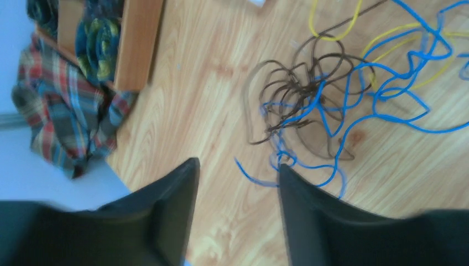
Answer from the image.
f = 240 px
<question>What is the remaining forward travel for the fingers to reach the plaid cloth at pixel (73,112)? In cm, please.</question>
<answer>23.1</answer>
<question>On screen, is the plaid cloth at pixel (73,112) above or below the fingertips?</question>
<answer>above</answer>
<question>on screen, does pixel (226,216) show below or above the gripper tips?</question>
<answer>below</answer>
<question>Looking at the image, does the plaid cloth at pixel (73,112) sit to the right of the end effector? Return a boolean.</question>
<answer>false</answer>
